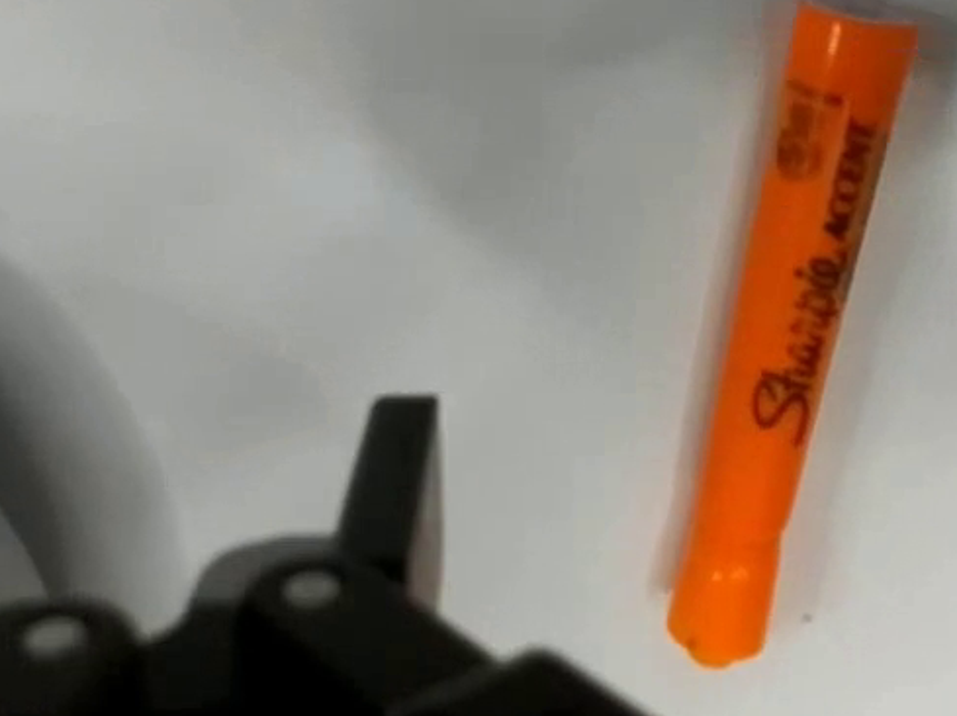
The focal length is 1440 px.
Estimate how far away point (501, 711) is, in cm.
9.3
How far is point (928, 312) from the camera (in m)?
0.245
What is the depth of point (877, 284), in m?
0.244
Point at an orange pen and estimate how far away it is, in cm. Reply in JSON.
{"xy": [850, 51], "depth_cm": 21.4}
